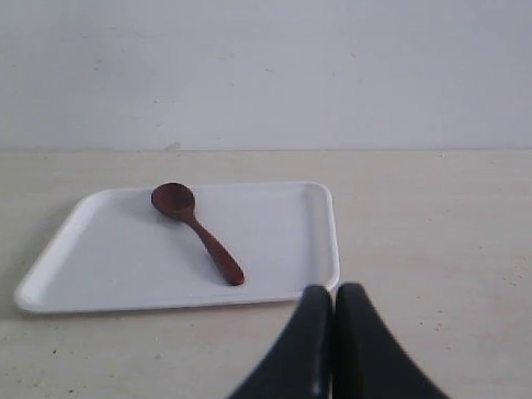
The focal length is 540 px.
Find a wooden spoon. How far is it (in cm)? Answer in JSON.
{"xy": [174, 201], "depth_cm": 56.6}
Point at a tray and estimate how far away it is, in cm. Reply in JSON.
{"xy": [117, 255], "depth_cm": 49.3}
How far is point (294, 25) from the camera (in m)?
0.624
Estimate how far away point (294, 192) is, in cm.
59.2
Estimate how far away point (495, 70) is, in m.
0.648
